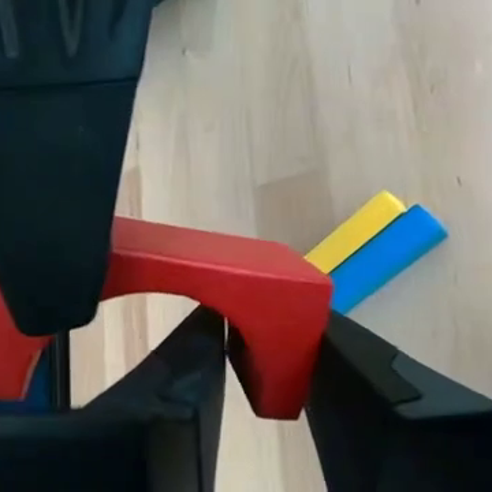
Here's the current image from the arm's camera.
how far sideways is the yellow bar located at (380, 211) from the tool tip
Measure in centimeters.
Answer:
6.6 cm right
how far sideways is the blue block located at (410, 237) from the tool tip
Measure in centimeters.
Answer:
7.5 cm right
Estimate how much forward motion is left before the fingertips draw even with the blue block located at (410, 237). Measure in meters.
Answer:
0.080 m
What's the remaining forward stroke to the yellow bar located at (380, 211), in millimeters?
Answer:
93 mm
